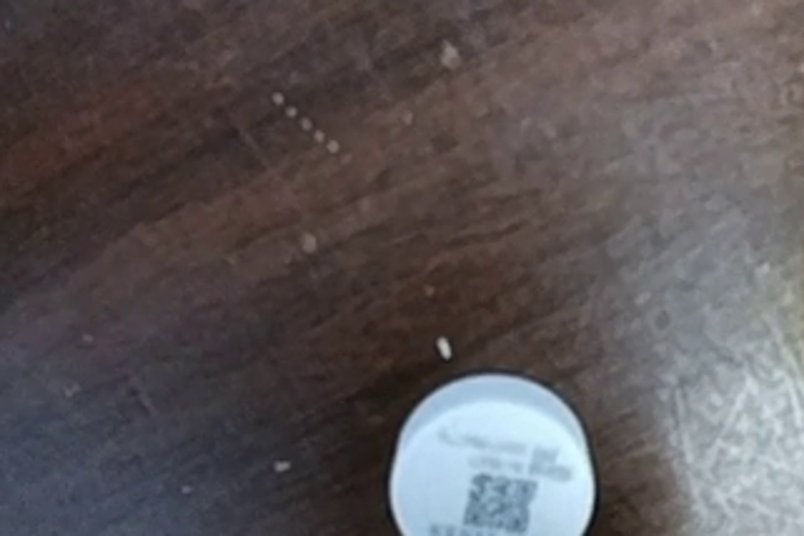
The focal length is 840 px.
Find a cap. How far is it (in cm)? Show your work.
Location: (494, 482)
Edges: (391, 479), (594, 479)
Size in pixels = 594 - 391 = 203 px
Real size ≈ 2.5 cm
Depth = focal length · real size / size in pixels = 840 · 2.5 / 203 = 10.3 cm
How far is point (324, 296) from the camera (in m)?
0.11
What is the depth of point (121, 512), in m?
0.11
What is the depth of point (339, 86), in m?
0.11
